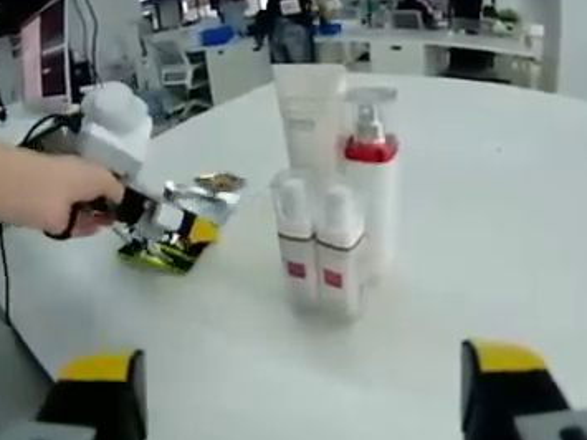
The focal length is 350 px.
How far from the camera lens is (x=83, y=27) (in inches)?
129.55

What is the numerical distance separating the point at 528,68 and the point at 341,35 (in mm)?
1678

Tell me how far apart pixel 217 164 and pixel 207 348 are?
363 millimetres

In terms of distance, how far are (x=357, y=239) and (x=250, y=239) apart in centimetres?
17.5

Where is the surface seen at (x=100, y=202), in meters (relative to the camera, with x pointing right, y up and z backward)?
(-0.178, 0.013, -0.284)

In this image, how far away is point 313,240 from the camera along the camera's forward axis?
23.8cm

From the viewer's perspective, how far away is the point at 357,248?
0.235 metres

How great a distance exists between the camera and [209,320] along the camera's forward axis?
289 millimetres

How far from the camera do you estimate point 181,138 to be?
0.710m

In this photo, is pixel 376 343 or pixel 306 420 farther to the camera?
pixel 376 343

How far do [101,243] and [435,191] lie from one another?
43.8cm

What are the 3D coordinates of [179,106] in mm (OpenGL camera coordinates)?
(-1214, 1180, -3390)

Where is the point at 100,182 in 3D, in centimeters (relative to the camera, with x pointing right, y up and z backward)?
(-16.1, 2.8, -25.6)

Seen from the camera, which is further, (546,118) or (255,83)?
(255,83)

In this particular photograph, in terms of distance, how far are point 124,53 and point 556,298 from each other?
4.708 metres

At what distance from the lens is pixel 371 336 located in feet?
0.841

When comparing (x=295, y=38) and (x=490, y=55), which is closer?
(x=295, y=38)

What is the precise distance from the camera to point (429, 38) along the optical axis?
2.141 m

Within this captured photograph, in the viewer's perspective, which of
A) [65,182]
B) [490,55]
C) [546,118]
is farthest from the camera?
[490,55]

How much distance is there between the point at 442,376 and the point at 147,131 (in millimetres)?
320

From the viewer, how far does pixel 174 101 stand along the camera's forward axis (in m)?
3.390

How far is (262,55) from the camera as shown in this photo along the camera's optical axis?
260.6cm

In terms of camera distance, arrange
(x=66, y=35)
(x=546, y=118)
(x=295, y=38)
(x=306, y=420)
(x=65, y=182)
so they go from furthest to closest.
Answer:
(x=295, y=38) → (x=546, y=118) → (x=66, y=35) → (x=65, y=182) → (x=306, y=420)
